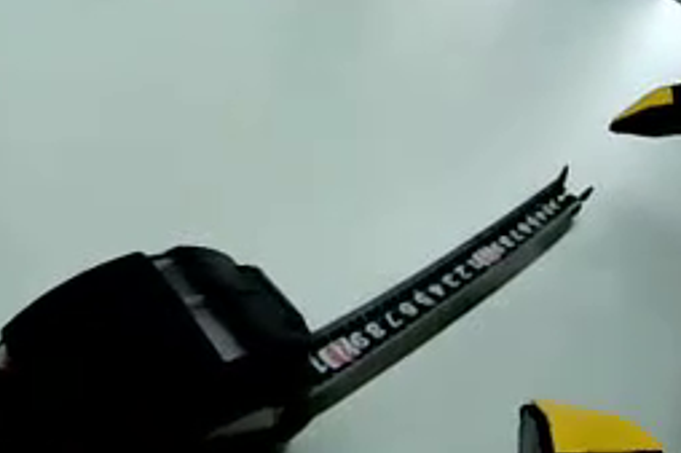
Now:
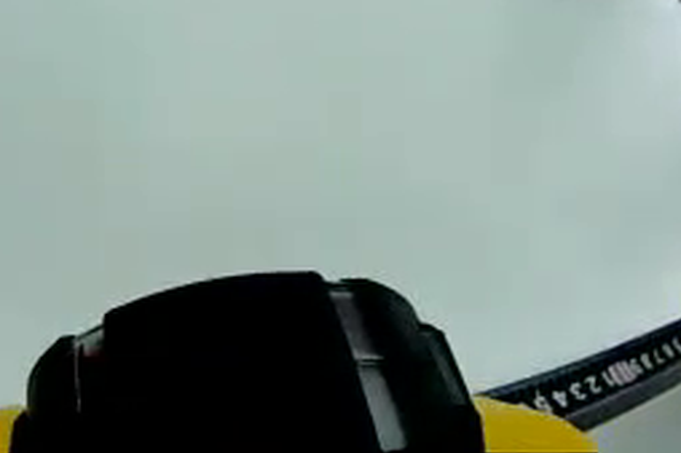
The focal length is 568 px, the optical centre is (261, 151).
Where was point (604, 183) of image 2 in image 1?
[410, 103]
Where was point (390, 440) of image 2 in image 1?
[229, 352]
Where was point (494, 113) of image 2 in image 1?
[289, 74]
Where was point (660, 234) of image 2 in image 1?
[477, 131]
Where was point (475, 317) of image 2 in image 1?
[319, 253]
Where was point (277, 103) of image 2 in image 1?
[90, 127]
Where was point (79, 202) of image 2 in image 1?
out of view
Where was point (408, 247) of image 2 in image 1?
[240, 214]
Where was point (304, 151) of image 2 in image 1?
[125, 161]
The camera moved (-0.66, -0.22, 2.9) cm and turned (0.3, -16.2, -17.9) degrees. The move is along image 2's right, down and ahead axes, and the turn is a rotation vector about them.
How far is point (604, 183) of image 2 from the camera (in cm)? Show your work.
Match in image 1: (410, 103)
Lens distortion: too large to triangulate
Depth by eye ~ 30.5 cm
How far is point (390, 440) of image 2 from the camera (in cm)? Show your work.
Match in image 1: (229, 352)
Lens distortion: too large to triangulate
Depth by eye ~ 7.6 cm
